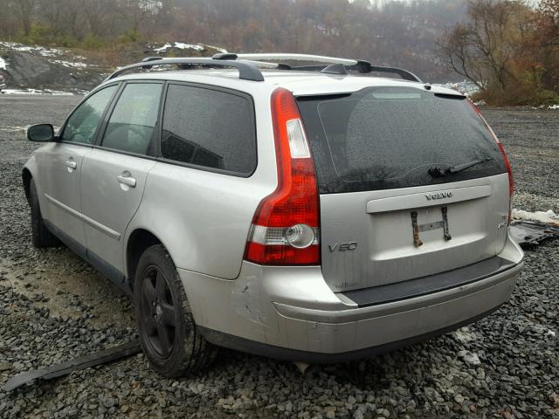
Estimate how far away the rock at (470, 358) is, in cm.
285.2
